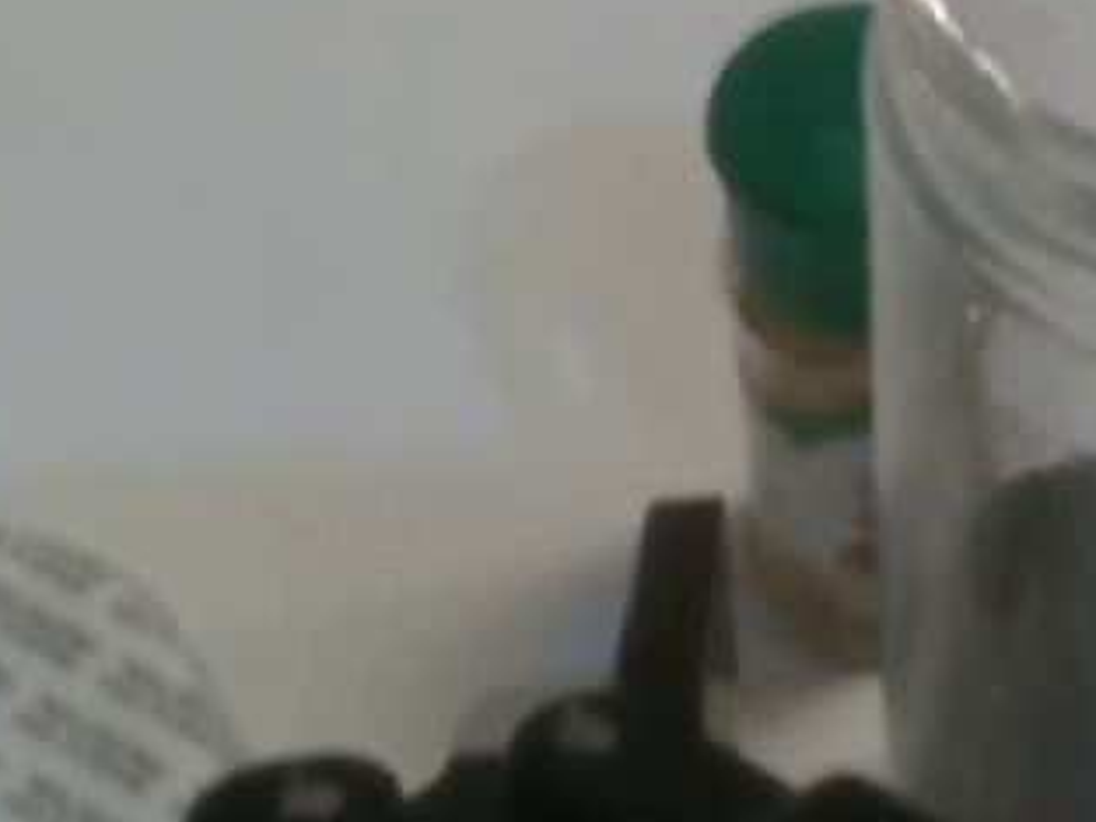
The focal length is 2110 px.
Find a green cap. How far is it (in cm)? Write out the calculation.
Position in the image: (789, 85)
Endpoints: (786, 312), (790, 15)
Size in pixels = sqrt((790 - 786)^2 + (312 - 15)^2) = 297 px
Physical size: about 3.6 cm
Depth = focal length * physical size / size in pixels = 2110 * 3.6 / 297 = 25.6 cm
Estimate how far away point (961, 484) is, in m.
0.180
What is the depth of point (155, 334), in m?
0.351
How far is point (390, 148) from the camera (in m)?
0.377
